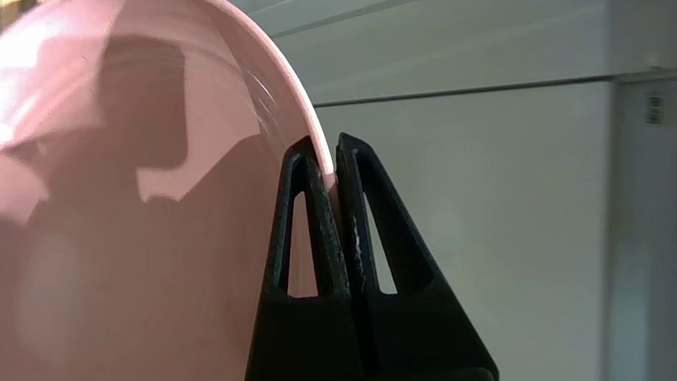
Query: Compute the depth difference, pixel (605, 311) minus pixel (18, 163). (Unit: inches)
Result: 3.1
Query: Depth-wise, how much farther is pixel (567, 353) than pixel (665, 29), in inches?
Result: 1.5
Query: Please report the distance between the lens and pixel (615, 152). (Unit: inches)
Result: 10.0
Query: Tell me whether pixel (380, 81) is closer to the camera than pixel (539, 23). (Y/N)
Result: N
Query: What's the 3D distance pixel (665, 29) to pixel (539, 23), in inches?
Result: 2.4
